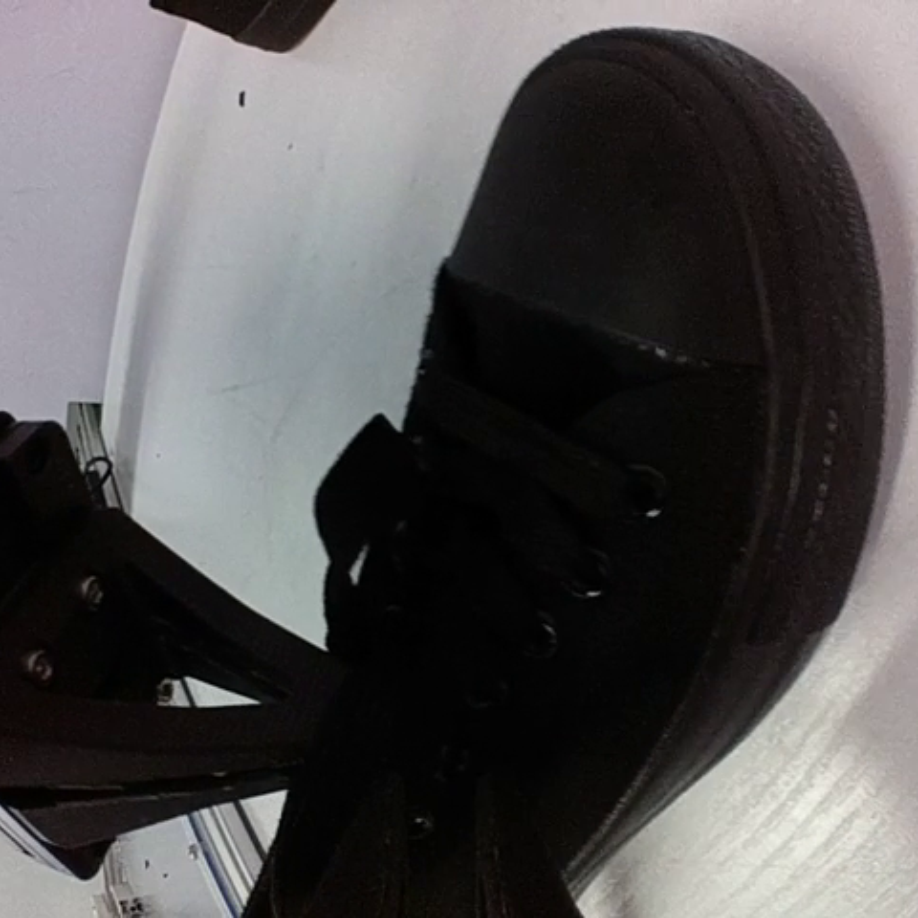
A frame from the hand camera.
The left/right gap between the gripper fingers and the shoe @ <595, 553> measures 0.8 inches to the right.
The shoe @ <595, 553> appears at a camera distance of 3.8 inches.
